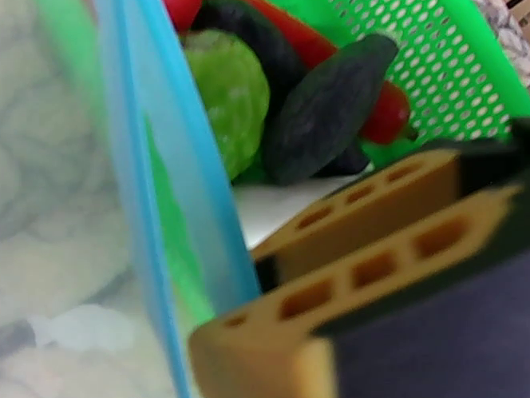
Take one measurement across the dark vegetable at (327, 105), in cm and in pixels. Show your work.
Real size ≈ 3.7 cm
Opposite edges: (300, 82), (358, 133)
Size in pixels = sqrt((358 - 300)^2 + (133 - 82)^2) = 77 px
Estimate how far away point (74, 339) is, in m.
0.235
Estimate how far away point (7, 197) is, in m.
0.237
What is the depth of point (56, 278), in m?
0.238
